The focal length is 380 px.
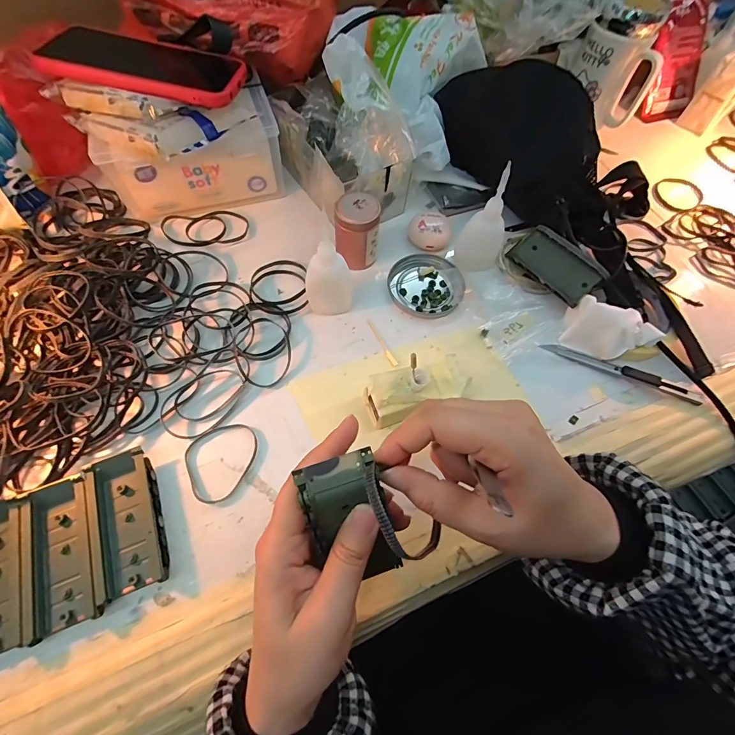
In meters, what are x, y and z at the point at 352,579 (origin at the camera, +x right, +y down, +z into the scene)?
(-0.008, 0.107, 0.192)

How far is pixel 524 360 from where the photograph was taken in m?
0.363

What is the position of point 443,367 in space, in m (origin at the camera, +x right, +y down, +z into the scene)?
(0.065, 0.000, 0.324)

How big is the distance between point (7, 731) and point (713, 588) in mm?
437

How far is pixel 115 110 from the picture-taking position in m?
0.339

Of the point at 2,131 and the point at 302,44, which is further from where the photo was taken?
the point at 302,44

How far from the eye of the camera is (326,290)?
0.353 m

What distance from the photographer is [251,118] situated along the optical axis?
1.216 ft

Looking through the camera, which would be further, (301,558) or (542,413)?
(542,413)

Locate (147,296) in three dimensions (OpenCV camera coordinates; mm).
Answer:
(-218, -70, 375)

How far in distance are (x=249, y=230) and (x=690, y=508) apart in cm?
75.6

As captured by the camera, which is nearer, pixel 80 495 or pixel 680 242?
pixel 80 495

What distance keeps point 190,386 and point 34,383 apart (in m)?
0.115

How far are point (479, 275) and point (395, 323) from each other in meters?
0.114

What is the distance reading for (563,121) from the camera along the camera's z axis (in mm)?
401

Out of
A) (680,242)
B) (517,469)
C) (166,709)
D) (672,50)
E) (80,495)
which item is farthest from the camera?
(672,50)

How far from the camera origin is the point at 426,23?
0.439m

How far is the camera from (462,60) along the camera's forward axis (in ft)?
1.483

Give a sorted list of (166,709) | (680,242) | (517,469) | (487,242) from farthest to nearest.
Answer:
1. (680,242)
2. (487,242)
3. (166,709)
4. (517,469)

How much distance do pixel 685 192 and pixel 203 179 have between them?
1.999 ft

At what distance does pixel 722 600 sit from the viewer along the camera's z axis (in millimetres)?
228

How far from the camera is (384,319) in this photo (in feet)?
1.258

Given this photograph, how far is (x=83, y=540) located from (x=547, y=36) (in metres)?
0.680
